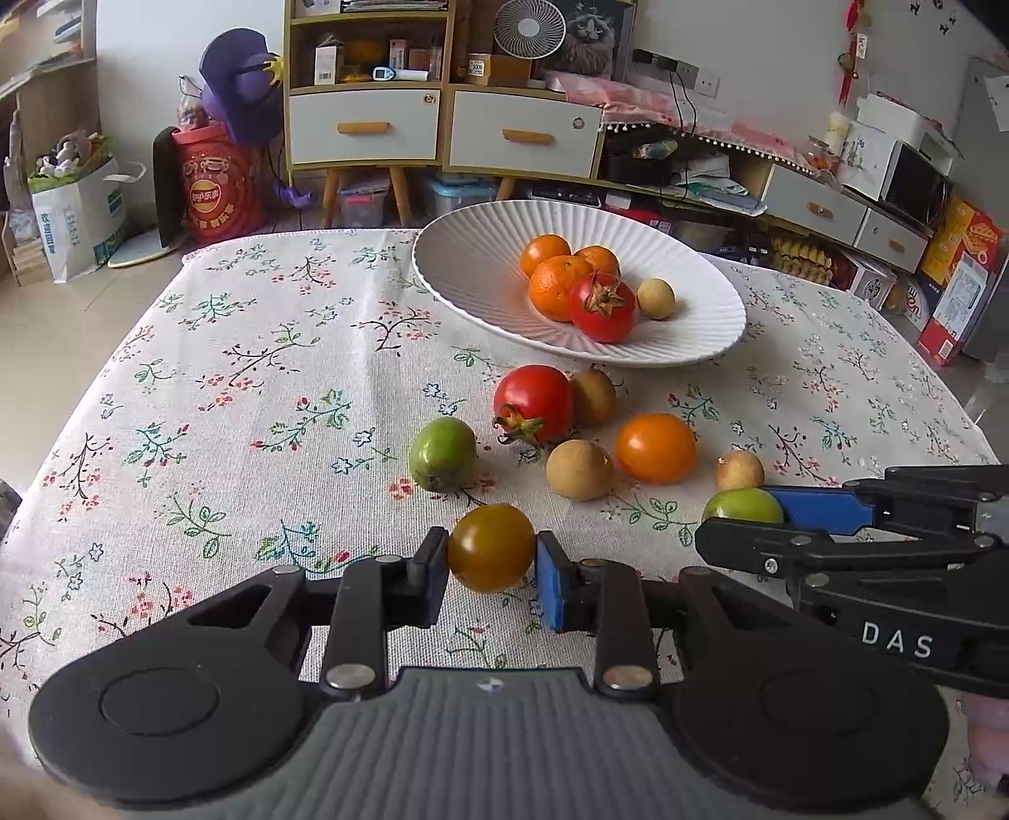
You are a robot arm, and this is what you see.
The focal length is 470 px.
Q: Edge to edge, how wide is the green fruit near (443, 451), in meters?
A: 0.028m
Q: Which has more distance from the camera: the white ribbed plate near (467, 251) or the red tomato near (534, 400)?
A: the white ribbed plate
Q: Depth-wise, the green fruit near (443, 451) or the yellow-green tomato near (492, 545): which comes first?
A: the yellow-green tomato
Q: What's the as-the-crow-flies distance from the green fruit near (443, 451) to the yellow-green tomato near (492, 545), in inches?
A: 2.2in
